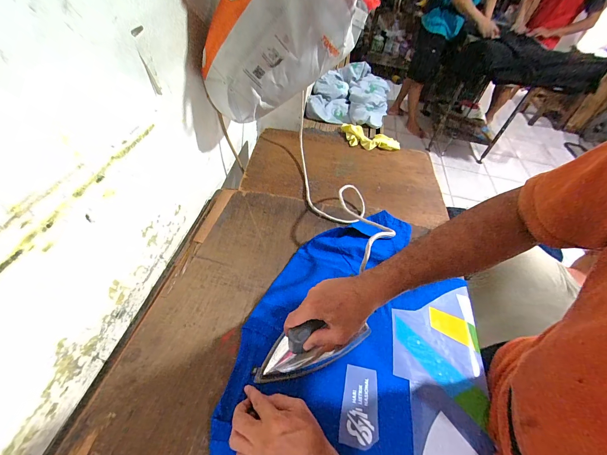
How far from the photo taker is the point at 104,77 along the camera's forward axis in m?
0.338

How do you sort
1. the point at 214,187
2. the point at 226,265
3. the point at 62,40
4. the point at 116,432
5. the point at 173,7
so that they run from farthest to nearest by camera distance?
the point at 214,187 → the point at 226,265 → the point at 173,7 → the point at 116,432 → the point at 62,40

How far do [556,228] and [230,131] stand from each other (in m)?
0.781

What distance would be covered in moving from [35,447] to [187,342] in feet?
0.694

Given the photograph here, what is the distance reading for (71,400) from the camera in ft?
1.335

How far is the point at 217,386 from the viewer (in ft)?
1.424

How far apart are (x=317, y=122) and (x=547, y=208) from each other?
0.789 meters

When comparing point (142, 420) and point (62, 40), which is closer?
point (62, 40)

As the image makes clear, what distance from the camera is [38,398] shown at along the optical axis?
1.158 feet

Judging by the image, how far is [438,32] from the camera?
2.227 meters

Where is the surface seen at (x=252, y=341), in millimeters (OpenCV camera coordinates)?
(-88, 198, 475)

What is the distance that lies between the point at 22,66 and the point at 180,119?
0.926 ft

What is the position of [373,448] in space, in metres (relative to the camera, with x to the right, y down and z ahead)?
(0.104, 0.327, 0.402)

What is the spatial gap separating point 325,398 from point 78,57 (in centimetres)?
55.6

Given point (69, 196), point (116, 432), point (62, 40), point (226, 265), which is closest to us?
point (62, 40)

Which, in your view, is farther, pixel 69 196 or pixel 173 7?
pixel 173 7

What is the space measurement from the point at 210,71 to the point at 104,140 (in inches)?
10.16

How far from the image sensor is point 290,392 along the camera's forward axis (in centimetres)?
43.5

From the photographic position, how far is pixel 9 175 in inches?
10.17

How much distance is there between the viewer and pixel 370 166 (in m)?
0.848

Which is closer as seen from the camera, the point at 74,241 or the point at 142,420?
the point at 74,241

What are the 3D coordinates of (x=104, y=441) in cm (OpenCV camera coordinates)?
(-27.3, 29.3, 37.5)

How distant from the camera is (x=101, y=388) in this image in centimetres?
41.8
